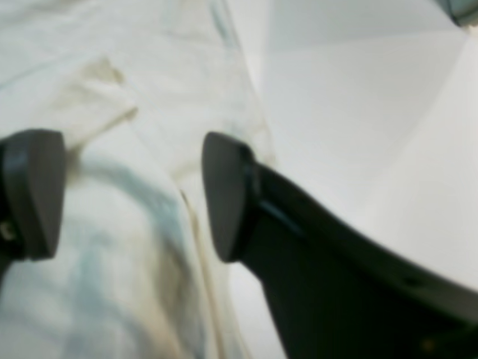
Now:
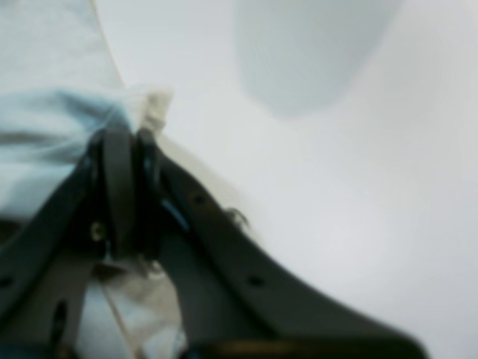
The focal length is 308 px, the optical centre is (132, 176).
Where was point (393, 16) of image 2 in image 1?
[390, 151]
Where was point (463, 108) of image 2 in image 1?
[429, 252]
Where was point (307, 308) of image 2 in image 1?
on the gripper
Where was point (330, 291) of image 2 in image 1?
out of view
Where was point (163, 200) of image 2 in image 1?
on the gripper
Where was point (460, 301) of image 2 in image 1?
out of view
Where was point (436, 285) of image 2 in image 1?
out of view
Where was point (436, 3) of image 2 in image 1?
[429, 138]
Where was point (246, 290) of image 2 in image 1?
on the gripper
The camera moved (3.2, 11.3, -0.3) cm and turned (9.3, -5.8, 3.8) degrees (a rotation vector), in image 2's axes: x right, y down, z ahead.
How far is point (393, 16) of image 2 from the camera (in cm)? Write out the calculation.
Same point in image 1: (390, 151)
Lens distortion: small
With the camera's turn undone = (390, 151) rotated by (-9.3, 5.8, -3.8) degrees = (446, 181)
Parallax in y = 181 − 16 = 165 px
Pixels from centre = 181 − 176 = 5 px
Depth = (focal length × move down − pixels from centre × move ahead) / parallax = (308 × 11.3 − 5 × (-0.3)) / 165 = (3480.4 − (-1.5)) / 165 = 3481.9 / 165 = 21.1 cm
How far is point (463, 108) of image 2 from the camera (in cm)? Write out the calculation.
Same point in image 1: (429, 252)
Lens distortion: too large to triangulate
Depth ≈ 18.5 cm
